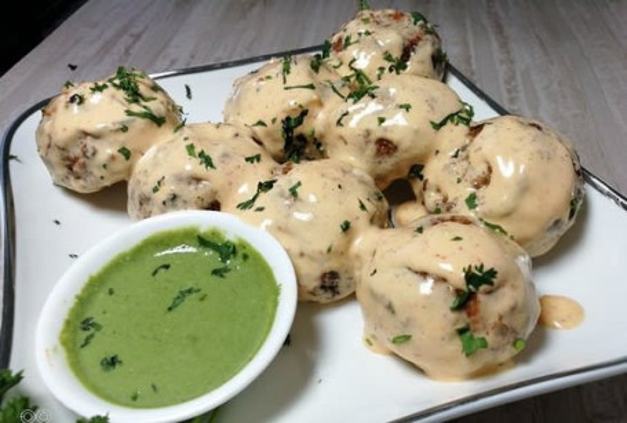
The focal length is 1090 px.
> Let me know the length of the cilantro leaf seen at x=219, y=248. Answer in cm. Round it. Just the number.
1
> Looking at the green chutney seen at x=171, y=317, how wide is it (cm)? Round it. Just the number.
6
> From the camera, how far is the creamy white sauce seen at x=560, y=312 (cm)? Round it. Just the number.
31
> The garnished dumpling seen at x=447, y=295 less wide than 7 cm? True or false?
true
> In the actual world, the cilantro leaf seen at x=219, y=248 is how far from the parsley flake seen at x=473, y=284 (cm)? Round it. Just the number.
7
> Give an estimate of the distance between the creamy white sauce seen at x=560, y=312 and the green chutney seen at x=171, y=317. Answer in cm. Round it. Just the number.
11
